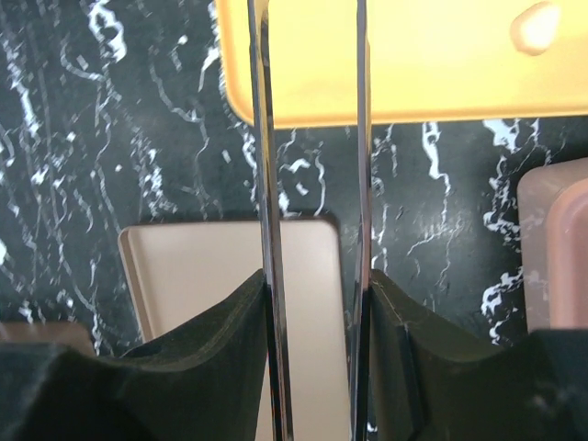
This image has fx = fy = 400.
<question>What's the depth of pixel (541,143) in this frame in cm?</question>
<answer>28.8 cm</answer>
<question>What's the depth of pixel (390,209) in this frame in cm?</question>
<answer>32.7 cm</answer>
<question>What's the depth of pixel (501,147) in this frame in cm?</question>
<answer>29.4 cm</answer>
